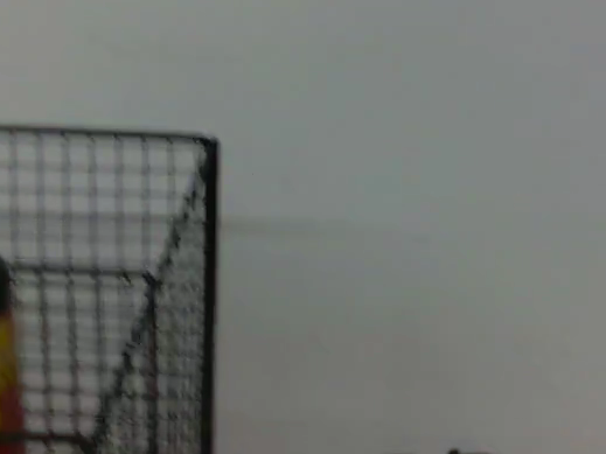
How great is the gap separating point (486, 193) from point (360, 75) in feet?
0.307

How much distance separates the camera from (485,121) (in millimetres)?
560

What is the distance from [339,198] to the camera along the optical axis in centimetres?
58.8

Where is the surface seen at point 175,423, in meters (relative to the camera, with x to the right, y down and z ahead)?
(-0.064, 0.099, 0.535)

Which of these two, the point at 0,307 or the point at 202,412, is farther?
the point at 202,412

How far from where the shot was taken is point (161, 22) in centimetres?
57.4

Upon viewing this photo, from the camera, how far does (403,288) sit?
0.598 metres

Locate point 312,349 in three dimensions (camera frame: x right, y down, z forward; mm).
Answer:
(6, 72, 620)

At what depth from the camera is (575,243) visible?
572mm

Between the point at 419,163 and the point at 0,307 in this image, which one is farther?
the point at 419,163

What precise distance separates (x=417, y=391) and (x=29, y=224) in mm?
243

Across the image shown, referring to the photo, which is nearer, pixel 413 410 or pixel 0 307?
pixel 0 307

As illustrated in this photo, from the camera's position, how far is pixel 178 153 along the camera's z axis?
1.948 ft

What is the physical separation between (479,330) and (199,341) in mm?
160

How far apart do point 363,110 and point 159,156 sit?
11.8 cm

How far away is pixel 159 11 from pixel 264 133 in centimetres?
8.5

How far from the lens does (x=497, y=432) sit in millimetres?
616

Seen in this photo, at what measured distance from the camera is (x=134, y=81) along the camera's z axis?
0.587 metres

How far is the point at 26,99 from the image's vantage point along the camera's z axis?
0.600 m

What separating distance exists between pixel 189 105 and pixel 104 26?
0.061 m

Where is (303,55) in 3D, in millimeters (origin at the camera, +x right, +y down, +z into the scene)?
(0, -91, 566)
